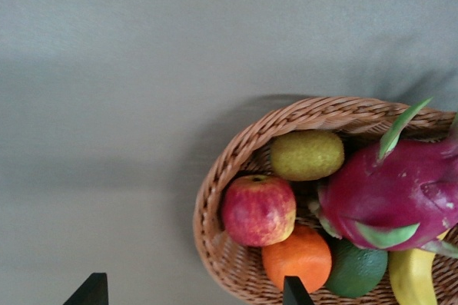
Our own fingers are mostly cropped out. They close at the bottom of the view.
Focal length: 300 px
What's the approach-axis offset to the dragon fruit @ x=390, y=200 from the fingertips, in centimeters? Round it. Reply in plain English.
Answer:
Ignoring sideways offset, the dragon fruit @ x=390, y=200 is ahead of the fingertips along the tool axis by 7 cm.
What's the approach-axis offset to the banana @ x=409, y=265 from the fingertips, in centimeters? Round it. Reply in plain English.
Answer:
Ignoring sideways offset, the banana @ x=409, y=265 is ahead of the fingertips along the tool axis by 14 cm.
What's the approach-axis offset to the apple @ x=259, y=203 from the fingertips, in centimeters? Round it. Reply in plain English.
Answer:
Ignoring sideways offset, the apple @ x=259, y=203 is ahead of the fingertips along the tool axis by 10 cm.
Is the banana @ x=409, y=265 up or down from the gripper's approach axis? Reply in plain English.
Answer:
In the gripper's frame, pointing straight at the banana @ x=409, y=265 requires the gripper to move down.
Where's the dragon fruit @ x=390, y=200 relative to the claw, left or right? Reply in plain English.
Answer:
The lateral correction needed for the dragon fruit @ x=390, y=200 is to the right.
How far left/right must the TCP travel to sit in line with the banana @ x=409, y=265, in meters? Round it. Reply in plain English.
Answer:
Laterally, the banana @ x=409, y=265 lies away from the gripper tips by 0.21 m to the right.
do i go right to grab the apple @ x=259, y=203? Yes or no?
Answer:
Yes
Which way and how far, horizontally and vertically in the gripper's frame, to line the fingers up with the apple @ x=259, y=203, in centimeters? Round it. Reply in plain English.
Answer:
To line the gripper up with the apple @ x=259, y=203 in its own frame, it should move 5 cm to the right and 3 cm up.
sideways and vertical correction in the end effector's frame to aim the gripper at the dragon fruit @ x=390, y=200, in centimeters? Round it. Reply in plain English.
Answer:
In the gripper's frame, pointing the fingers straight at the dragon fruit @ x=390, y=200 calls for a shift of 15 cm to the right and 4 cm up.
